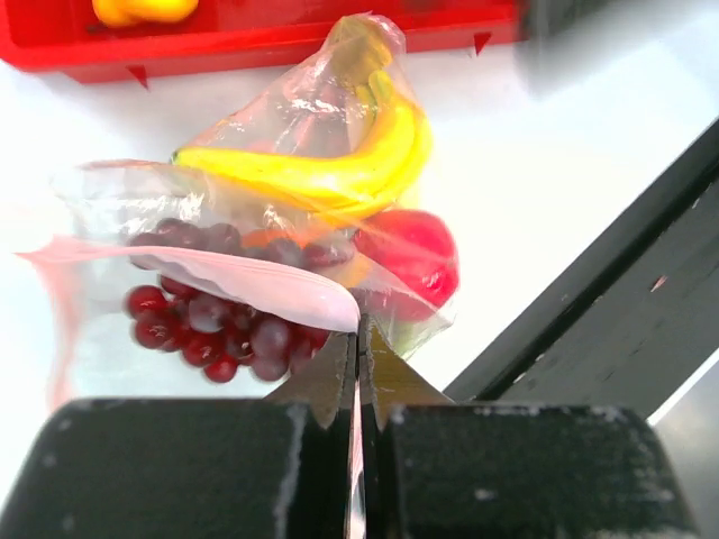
Depth of pixel [490, 308] from the viewer?
40.6 centimeters
In this picture, how far from the camera is pixel [46, 414]?
37.5 centimeters
Compute the depth of pixel [467, 149] in camera coordinates.
40.0 centimeters
how far away is pixel [99, 304] from the camera in this shot
37.4 centimeters
If I'm looking through this camera, how far away is pixel [56, 218]?
37.3 centimeters
How far back from the lens is pixel [533, 270]?
40.9 centimeters
